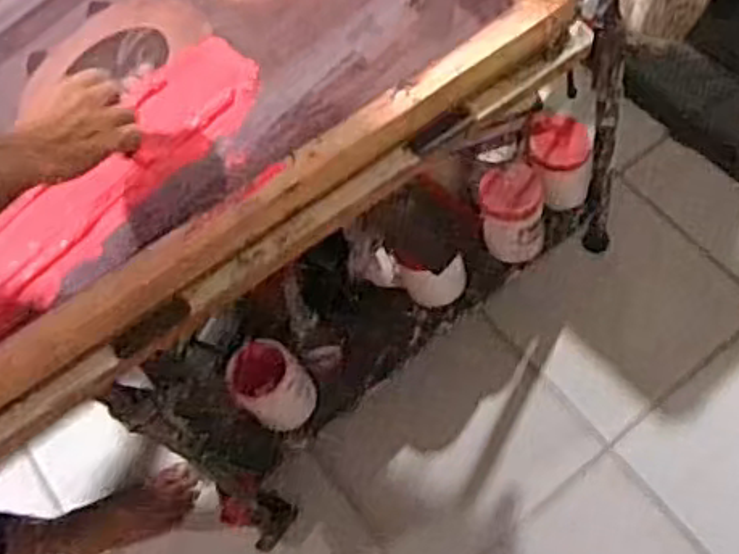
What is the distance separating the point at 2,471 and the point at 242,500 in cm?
48.4

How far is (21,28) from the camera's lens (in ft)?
3.87

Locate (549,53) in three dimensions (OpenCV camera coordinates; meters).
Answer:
(0.208, -0.258, 1.035)

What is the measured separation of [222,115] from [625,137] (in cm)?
108.4

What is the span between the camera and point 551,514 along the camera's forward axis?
1.51 m

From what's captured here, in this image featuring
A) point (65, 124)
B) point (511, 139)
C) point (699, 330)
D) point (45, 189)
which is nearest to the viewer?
point (65, 124)

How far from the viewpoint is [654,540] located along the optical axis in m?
1.45

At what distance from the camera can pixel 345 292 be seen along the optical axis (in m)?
1.54

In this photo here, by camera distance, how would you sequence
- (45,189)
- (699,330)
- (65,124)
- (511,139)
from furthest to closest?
(699,330) → (511,139) → (45,189) → (65,124)

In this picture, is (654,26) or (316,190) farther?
(654,26)

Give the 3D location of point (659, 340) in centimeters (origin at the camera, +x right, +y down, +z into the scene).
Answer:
(54.1, 11.9, 164.9)

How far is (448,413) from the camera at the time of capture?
1.62 m

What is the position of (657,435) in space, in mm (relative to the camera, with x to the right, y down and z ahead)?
(507, 280, 1555)

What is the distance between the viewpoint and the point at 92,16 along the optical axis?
3.817ft

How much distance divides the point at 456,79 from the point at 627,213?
2.875 feet

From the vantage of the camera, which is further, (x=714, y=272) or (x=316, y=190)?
(x=714, y=272)

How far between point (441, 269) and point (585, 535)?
1.651 ft

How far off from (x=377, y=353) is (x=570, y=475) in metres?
0.39

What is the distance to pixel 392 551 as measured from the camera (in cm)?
155.5

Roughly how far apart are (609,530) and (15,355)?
3.238ft

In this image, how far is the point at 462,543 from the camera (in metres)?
1.53

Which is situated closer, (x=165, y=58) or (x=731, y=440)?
(x=165, y=58)

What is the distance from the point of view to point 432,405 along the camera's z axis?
1.61 metres
